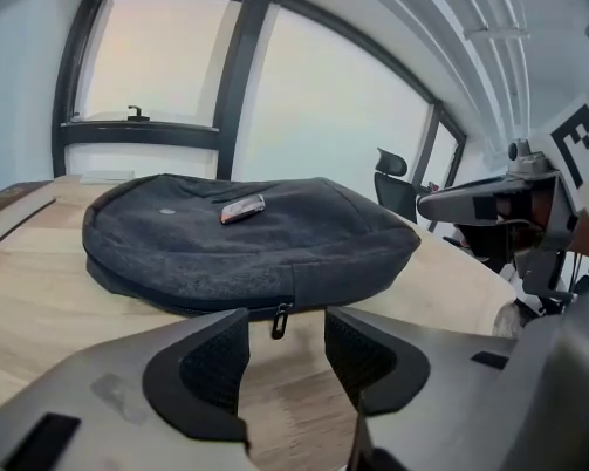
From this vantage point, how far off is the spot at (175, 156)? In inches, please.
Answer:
27.4 in
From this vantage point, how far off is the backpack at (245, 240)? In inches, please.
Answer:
8.3 in
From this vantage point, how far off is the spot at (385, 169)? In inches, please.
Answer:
43.0 in
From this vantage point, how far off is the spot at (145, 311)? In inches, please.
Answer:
4.9 in
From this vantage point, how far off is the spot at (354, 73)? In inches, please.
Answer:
32.2 in
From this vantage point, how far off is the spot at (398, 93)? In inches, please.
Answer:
39.1 in
